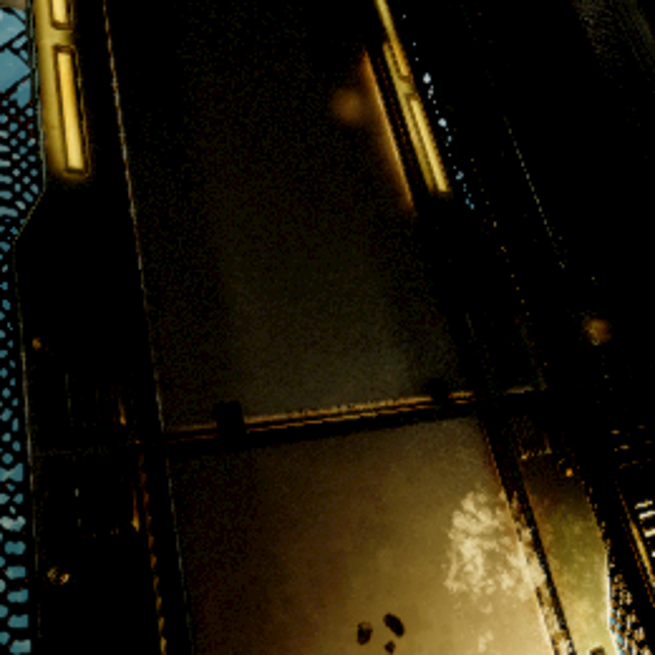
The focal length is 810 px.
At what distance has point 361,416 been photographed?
3395 mm

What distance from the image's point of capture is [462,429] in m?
3.55

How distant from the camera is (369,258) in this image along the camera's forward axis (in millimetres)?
3770

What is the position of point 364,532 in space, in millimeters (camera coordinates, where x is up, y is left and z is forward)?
(-759, -172, 3187)

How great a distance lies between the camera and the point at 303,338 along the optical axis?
3.46 m

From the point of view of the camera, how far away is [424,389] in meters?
3.57

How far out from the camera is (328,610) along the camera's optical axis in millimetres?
3019

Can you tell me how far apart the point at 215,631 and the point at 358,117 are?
248cm

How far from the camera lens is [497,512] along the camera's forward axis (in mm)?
3433

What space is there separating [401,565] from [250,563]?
58 cm

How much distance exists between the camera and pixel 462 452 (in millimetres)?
3497

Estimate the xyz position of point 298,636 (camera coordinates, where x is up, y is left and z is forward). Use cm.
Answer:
(-103, 6, 295)

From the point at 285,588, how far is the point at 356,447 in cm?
59

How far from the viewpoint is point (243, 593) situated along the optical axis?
2946mm

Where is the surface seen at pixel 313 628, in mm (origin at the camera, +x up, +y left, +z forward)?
(-1016, 8, 2976)

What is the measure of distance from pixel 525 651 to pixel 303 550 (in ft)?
3.20

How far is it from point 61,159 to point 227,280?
78 centimetres
